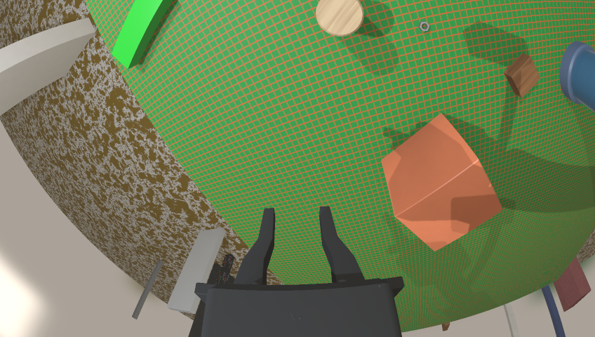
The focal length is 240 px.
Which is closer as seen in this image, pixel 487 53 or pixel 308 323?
pixel 308 323

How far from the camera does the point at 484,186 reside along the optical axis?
0.606 ft

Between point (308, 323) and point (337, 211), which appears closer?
point (308, 323)

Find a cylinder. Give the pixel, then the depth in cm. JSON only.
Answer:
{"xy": [339, 16], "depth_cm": 15.2}

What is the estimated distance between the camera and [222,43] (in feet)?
0.759

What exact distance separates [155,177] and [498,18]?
2.069 m

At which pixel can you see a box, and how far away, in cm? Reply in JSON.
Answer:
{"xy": [438, 184], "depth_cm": 19.5}

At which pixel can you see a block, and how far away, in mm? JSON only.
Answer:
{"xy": [138, 30], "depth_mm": 204}

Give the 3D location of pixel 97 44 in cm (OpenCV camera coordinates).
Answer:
(-131.2, -81.4, 107.2)

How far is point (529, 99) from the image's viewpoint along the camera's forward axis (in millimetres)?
207

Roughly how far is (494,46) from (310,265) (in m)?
0.472

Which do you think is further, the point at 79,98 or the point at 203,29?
the point at 79,98

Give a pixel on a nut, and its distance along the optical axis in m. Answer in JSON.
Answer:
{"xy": [426, 26], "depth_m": 0.190}

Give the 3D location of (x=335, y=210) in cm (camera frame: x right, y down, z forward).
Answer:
(5.7, 6.3, 35.9)

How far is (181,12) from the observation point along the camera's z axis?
21.0 cm

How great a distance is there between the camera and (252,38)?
0.226 metres

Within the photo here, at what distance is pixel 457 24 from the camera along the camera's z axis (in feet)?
0.602

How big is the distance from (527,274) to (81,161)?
3.186 meters

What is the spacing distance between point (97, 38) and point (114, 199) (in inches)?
63.75

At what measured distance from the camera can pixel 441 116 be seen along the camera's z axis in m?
0.241

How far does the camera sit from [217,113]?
0.284m
